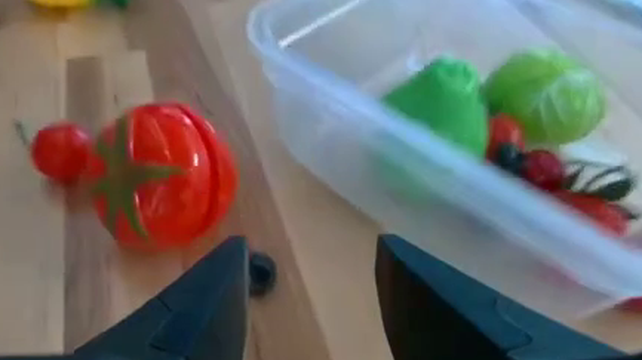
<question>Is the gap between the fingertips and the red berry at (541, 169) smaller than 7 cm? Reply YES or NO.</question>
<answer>NO.</answer>
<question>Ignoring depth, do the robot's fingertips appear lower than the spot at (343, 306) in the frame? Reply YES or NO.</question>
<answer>NO.</answer>
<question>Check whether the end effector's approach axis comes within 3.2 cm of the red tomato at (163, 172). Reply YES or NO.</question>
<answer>NO.</answer>
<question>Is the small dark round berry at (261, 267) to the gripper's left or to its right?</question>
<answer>I'd say left.</answer>
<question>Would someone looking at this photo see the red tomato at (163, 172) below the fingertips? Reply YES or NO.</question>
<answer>NO.</answer>
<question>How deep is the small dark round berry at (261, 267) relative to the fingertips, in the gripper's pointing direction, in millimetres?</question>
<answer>Roughly 58 mm.</answer>
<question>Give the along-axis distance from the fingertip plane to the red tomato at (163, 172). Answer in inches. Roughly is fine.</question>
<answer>2 in in the pointing direction.</answer>
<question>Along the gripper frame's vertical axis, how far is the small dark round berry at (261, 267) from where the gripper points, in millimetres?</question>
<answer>It's 39 mm down.</answer>
